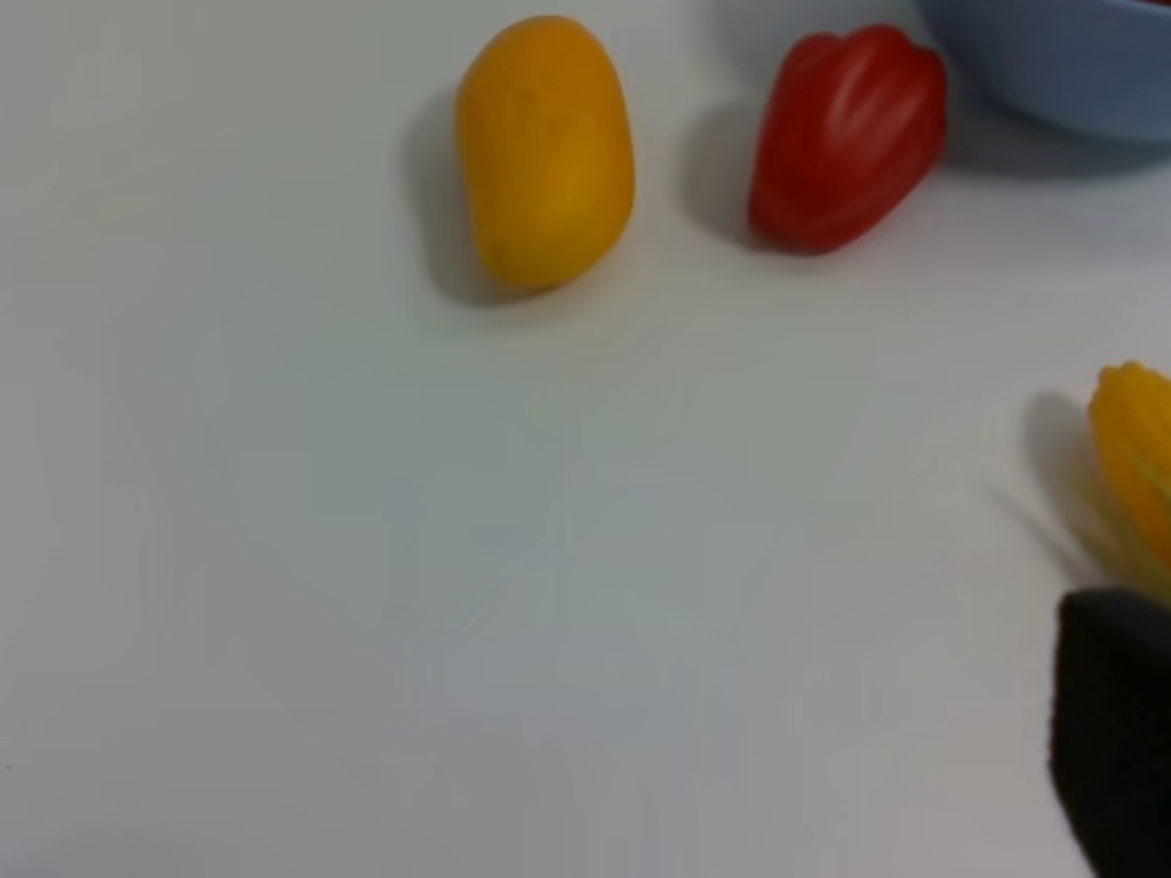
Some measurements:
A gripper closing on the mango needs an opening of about 5.3 cm.
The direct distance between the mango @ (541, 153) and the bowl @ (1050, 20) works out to 16.0 cm.
